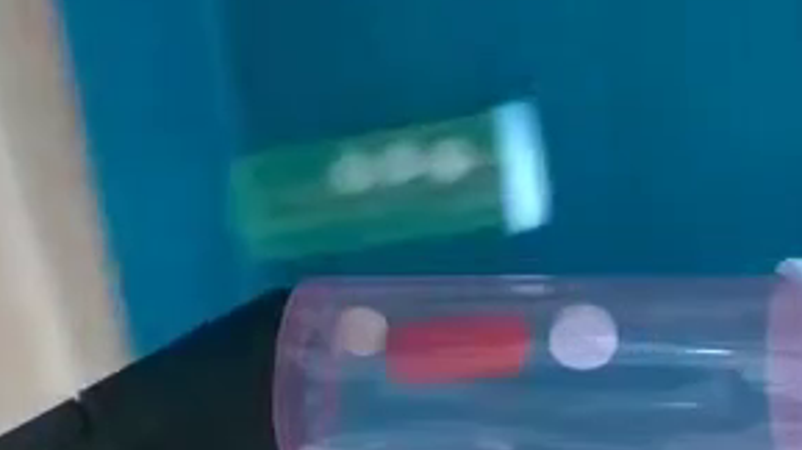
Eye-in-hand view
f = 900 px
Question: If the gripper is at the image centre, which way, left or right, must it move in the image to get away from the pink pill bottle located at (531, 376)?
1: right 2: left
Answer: 2

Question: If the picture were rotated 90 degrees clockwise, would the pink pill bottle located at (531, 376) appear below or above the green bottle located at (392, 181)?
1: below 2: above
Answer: 1

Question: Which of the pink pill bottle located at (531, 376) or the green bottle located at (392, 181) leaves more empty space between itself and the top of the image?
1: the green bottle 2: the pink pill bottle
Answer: 2

